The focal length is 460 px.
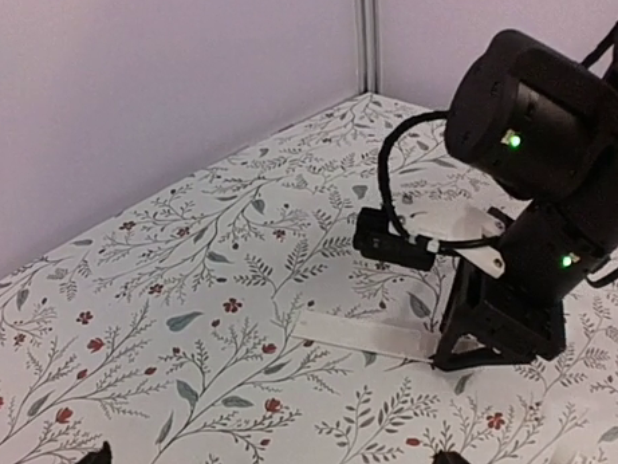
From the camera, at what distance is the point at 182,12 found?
1.658ft

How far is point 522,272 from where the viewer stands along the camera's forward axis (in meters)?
0.250

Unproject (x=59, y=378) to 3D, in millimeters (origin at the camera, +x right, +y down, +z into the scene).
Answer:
(-207, 123, 329)

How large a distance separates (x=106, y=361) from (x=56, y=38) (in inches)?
13.22

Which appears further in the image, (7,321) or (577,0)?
(577,0)

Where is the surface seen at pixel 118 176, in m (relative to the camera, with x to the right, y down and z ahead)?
(-0.233, -0.070, 0.527)

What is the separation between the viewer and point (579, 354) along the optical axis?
322 mm

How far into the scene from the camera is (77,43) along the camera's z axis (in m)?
0.422

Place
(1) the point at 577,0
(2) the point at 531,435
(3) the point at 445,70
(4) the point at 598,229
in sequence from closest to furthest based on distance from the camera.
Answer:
(4) the point at 598,229 < (2) the point at 531,435 < (1) the point at 577,0 < (3) the point at 445,70

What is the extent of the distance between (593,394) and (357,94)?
669 millimetres

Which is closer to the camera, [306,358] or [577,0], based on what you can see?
[306,358]

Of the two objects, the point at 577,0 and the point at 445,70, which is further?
the point at 445,70

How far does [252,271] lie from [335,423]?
0.581ft

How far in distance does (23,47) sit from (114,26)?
10.9cm

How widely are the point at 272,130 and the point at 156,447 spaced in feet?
1.717

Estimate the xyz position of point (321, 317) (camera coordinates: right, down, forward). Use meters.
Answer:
(0.010, 0.071, 0.376)

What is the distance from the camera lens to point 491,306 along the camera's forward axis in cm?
23.8

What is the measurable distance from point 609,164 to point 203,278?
350mm

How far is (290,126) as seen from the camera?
0.727 meters

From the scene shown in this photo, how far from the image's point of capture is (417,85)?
784mm

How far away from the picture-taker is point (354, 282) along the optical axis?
0.408m

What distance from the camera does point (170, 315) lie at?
386 mm

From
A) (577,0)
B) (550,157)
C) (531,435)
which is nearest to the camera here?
(550,157)
